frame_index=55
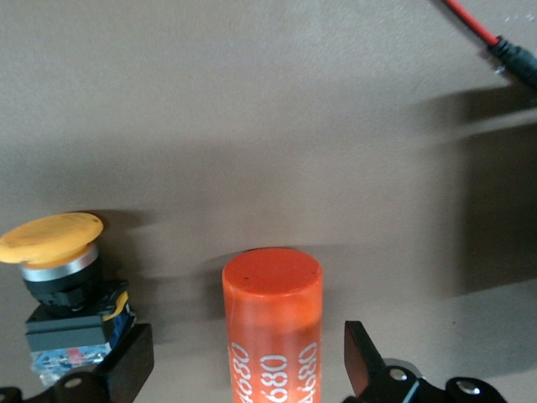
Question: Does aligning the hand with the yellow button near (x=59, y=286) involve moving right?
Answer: no

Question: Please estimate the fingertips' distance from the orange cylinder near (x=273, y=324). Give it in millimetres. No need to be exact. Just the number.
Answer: 35

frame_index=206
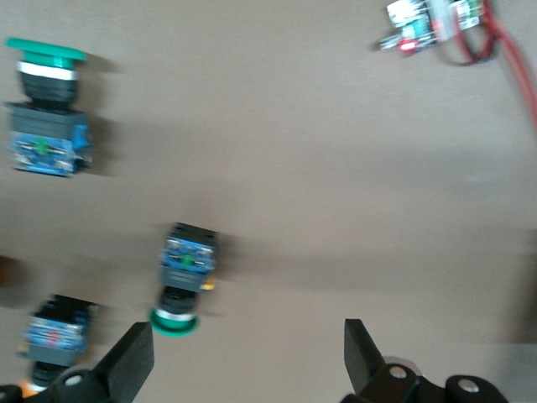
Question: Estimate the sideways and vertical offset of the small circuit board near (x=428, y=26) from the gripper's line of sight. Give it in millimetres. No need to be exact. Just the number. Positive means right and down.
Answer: [114, -175]

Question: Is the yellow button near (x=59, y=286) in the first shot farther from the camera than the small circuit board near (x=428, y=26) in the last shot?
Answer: no

